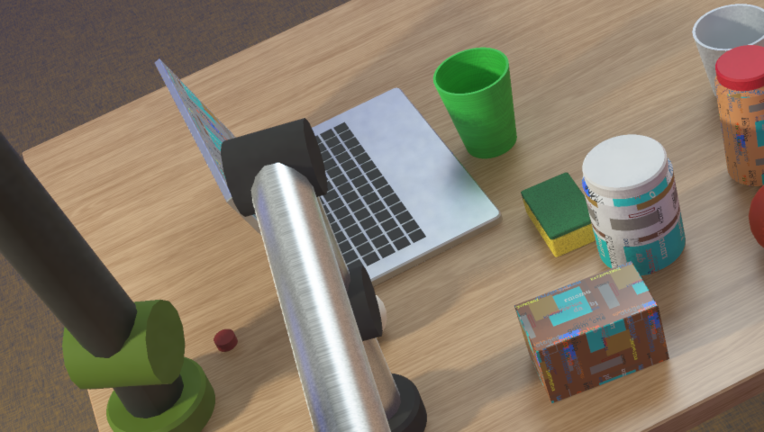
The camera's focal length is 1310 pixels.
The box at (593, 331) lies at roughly 4 ft from the camera.
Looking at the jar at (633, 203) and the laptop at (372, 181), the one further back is the laptop.
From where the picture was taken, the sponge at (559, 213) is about 5 ft away.
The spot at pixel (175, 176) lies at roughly 6 ft from the camera.
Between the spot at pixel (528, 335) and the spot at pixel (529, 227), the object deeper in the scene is the spot at pixel (529, 227).
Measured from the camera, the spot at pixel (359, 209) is 5 ft away.
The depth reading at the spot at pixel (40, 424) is 8 ft.
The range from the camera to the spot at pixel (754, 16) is 5 ft.
